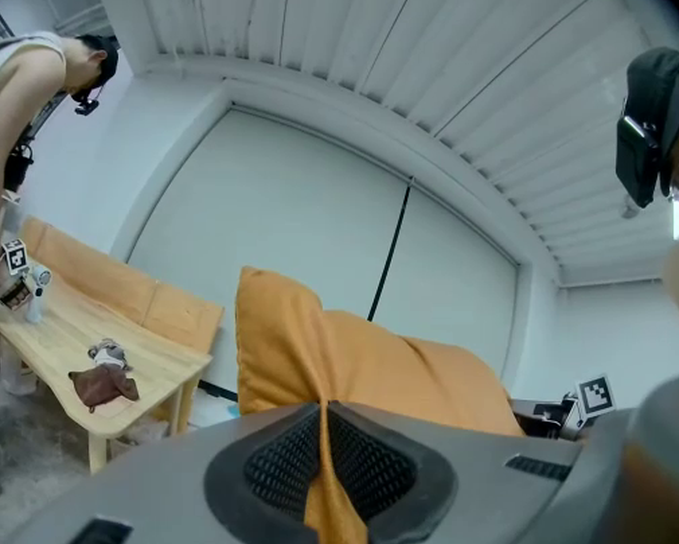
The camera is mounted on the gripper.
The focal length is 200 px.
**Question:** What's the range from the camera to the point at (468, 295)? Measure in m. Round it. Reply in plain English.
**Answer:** The point at (468, 295) sits 1.72 m from the camera.

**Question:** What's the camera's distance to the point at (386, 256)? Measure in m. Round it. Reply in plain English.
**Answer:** The range from the camera to the point at (386, 256) is 1.55 m.

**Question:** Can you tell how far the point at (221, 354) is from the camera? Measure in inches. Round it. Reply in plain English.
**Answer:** Measured from the camera, the point at (221, 354) is 42 in away.

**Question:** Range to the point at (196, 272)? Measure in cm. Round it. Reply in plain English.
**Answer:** From the lens, the point at (196, 272) is about 113 cm away.

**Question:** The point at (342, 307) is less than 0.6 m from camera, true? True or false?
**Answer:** False.

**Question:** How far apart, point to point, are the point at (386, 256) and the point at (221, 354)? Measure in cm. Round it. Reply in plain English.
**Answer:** The distance from the point at (386, 256) to the point at (221, 354) is 136 cm.

